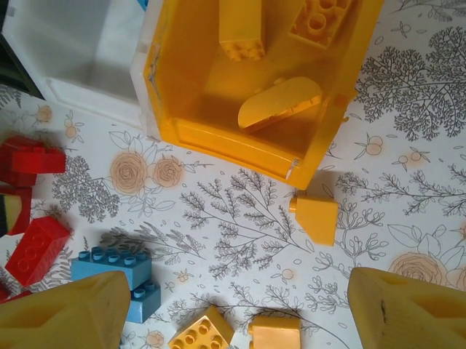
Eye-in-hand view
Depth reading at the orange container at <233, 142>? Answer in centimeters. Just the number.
20.3

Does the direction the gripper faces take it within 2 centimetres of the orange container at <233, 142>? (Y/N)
Y

